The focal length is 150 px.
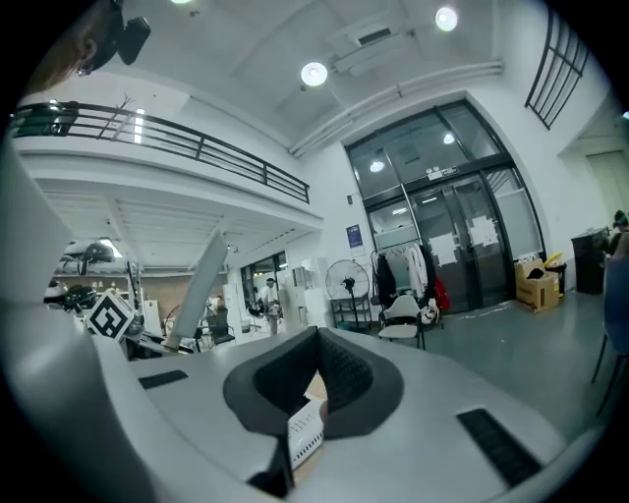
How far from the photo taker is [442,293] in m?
2.105

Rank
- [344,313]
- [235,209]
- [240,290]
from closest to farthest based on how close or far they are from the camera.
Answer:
[235,209]
[344,313]
[240,290]

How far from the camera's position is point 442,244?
2518 mm

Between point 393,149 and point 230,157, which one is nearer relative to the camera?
point 230,157

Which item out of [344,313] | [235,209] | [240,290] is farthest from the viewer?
[240,290]

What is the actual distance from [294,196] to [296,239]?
124.2 centimetres

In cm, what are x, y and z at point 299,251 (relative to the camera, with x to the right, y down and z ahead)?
(-54.6, -1.3, 417.0)

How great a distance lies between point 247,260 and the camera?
5.705 metres

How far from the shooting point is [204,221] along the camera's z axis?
2.584 meters

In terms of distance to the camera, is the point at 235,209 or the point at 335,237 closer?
the point at 235,209

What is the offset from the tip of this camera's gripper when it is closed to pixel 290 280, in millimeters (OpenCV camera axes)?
(-704, 659, 3565)

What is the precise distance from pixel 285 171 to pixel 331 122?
1806mm

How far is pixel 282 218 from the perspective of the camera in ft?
8.913

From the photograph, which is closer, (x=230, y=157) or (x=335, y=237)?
(x=230, y=157)

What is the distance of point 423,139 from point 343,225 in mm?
3053

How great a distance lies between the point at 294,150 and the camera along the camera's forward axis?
3890 millimetres

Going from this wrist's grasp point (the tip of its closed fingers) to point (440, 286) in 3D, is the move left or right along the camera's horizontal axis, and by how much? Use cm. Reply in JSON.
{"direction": "right", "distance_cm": 216.9}

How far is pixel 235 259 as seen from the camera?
5650 mm

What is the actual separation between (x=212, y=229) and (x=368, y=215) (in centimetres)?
369.9

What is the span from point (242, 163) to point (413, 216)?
11.974ft

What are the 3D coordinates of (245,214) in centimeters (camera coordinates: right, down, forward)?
(-120.0, -62.0, 224.0)

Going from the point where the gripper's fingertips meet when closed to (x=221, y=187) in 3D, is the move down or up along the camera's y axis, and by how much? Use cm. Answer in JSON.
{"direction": "up", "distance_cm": 99.3}

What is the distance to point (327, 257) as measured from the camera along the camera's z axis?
3638mm

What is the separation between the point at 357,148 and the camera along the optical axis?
3.679 meters

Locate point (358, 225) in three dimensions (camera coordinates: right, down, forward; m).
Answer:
(0.895, -0.609, 3.243)

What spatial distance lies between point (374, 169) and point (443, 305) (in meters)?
3.423

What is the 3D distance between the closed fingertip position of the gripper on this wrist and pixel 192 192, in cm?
224.7
